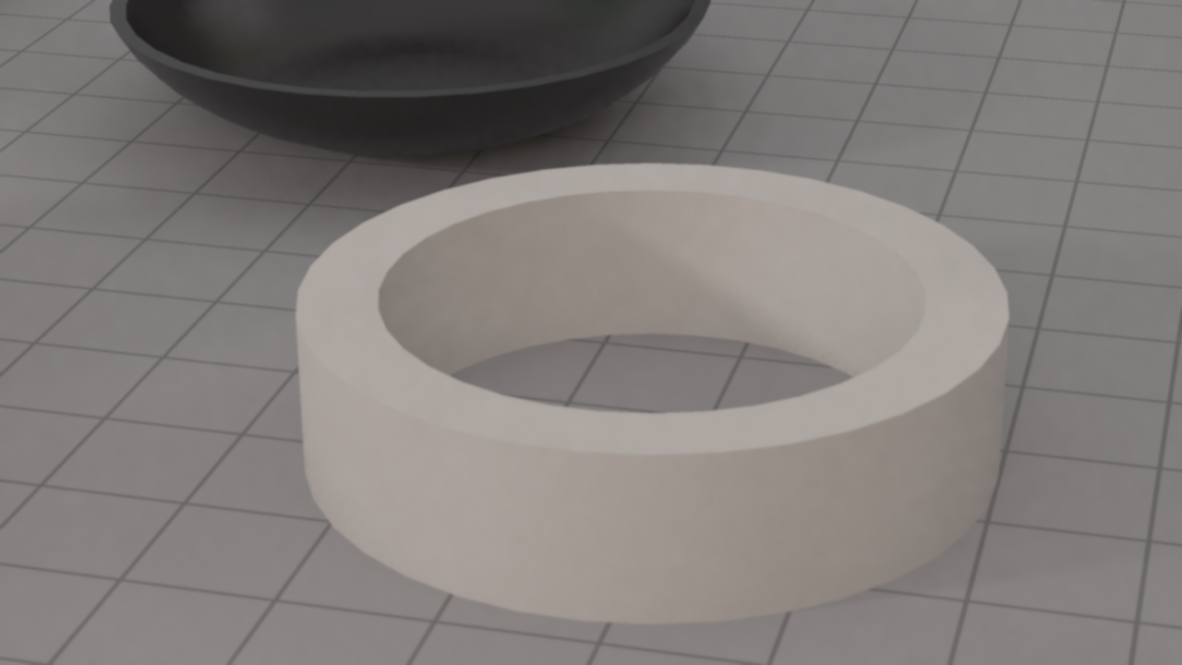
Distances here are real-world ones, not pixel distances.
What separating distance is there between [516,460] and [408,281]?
0.06m

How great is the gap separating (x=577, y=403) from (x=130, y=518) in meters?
0.07

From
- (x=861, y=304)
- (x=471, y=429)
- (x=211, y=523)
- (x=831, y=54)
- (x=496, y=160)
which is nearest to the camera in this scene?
(x=471, y=429)

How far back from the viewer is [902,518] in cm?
34.0

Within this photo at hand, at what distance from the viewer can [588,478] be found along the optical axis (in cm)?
32.6

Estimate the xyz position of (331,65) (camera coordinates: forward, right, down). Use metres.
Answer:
(0.518, -0.051, -0.052)

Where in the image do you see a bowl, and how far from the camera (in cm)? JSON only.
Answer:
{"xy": [404, 62], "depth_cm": 51.9}

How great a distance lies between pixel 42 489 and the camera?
0.37m

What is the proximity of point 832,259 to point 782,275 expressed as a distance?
0.01 metres

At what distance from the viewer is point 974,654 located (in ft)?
1.07

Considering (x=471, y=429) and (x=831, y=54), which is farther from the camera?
(x=831, y=54)

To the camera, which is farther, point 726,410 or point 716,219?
point 716,219

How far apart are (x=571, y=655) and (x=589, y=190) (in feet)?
0.32

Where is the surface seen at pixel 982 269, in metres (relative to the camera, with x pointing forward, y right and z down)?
(0.374, 0.055, -0.009)

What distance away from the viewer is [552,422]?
0.33 m

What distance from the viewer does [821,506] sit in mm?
332

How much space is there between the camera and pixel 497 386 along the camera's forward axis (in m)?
0.40

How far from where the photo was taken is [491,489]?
331 mm
